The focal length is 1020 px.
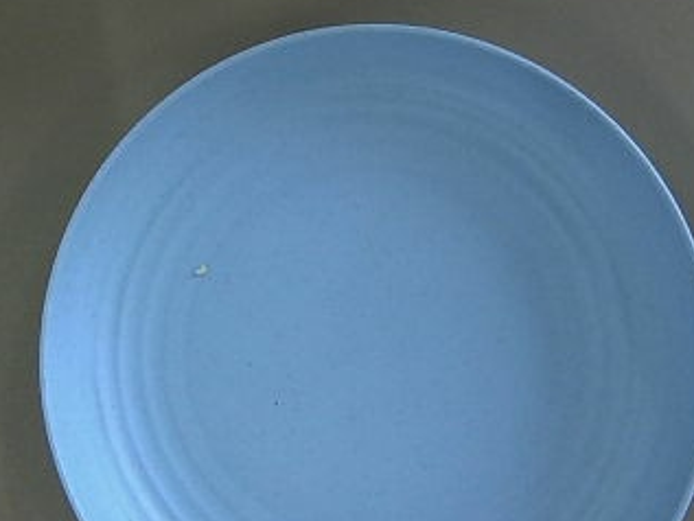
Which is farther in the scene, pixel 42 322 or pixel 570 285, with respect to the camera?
pixel 570 285

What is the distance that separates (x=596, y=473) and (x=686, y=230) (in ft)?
0.292

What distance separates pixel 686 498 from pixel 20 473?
0.763 ft

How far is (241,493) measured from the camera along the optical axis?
14.41 inches

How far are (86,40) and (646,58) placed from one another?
20.6cm

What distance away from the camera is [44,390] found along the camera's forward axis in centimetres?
34.1

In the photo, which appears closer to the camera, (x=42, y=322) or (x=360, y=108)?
(x=42, y=322)

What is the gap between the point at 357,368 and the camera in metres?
0.368

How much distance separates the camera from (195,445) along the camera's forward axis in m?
0.366

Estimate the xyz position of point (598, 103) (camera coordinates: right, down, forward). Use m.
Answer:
(0.091, -0.057, 0.374)

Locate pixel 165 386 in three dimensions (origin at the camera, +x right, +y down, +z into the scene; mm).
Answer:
(-66, 46, 366)

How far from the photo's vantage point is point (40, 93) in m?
0.373

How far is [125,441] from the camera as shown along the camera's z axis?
0.362 meters

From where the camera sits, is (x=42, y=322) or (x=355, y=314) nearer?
(x=42, y=322)

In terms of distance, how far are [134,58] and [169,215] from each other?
62 mm

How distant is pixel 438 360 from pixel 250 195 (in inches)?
3.53

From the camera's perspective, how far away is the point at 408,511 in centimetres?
36.7

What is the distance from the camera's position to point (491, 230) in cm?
36.9

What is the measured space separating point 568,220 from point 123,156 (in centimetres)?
15.7

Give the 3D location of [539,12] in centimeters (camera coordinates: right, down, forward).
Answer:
(7.0, -9.1, 37.4)

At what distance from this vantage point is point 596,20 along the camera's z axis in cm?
37.4
